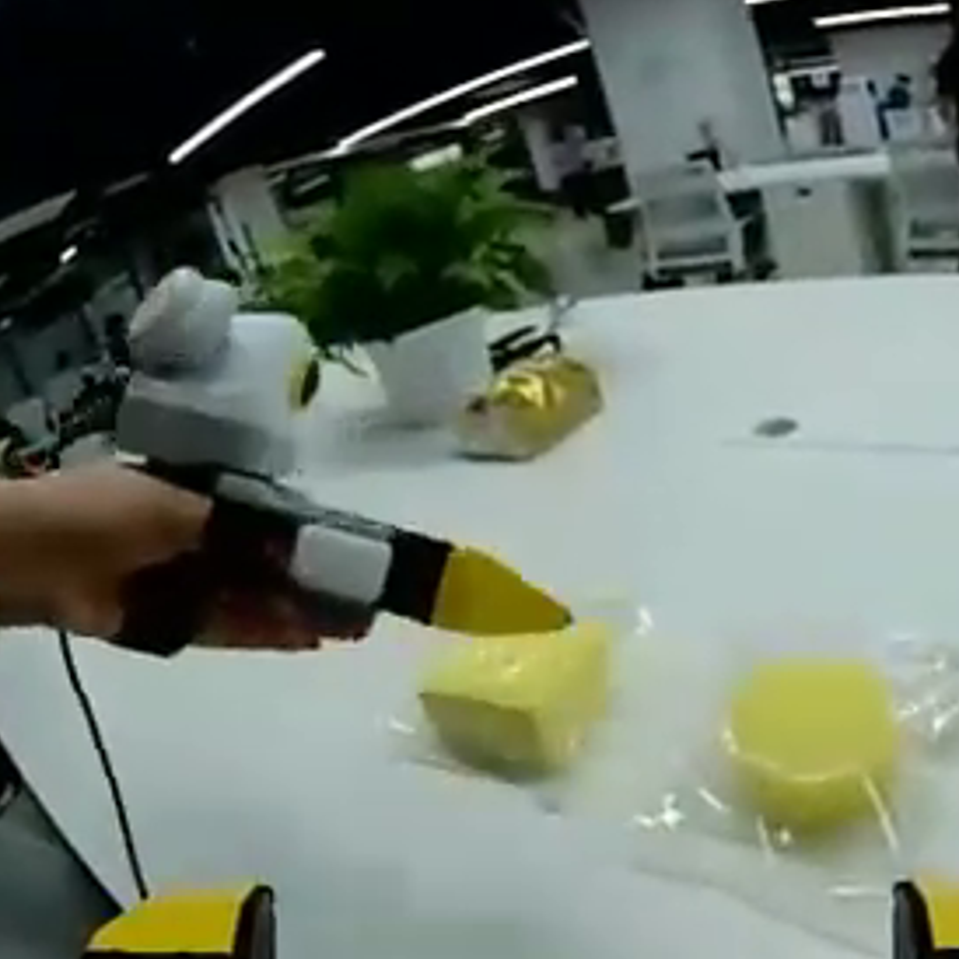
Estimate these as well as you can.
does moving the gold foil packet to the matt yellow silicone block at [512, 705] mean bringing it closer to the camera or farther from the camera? Closer.
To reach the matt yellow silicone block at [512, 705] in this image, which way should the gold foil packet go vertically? Down.
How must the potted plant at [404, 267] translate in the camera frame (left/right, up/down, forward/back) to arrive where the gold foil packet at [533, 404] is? Right: 14.7 cm, down: 16.8 cm and back: 3.2 cm.
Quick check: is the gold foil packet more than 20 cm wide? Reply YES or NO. NO.
